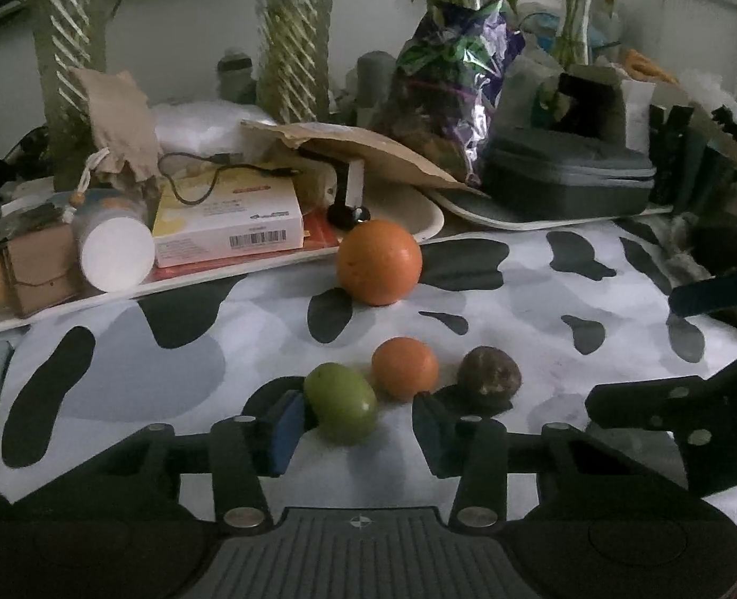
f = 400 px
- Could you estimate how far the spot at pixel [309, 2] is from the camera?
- around 29.6 cm
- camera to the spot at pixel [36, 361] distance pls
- around 16.3 cm
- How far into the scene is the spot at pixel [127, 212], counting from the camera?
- around 22.1 cm
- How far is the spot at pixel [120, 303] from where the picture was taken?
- around 20.0 cm
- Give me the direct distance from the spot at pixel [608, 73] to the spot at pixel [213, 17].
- around 75.2 cm
